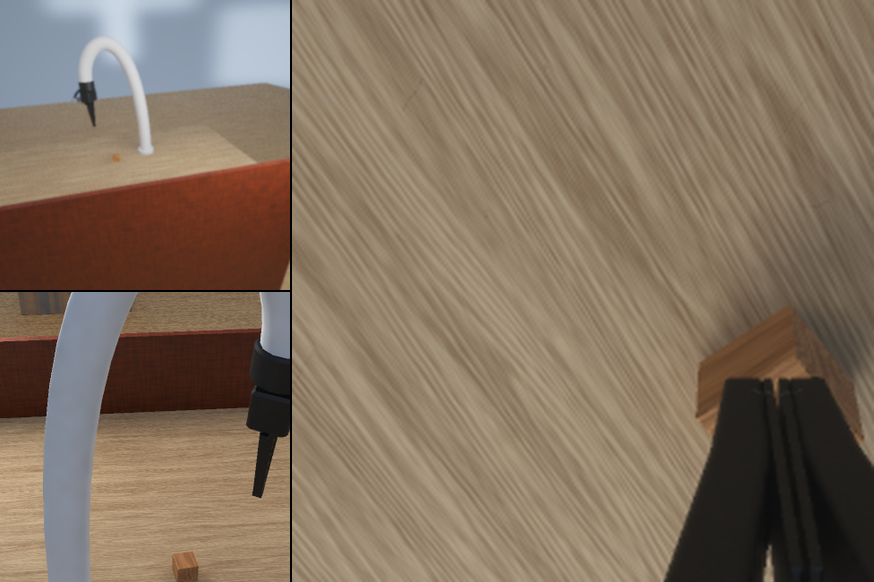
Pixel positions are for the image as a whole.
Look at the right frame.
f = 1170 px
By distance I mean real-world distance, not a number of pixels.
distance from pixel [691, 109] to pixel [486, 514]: 0.151 m
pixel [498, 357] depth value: 0.358 m
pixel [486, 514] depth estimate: 0.383 m
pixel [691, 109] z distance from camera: 0.320 m
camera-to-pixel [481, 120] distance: 0.328 m
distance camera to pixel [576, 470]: 0.372 m
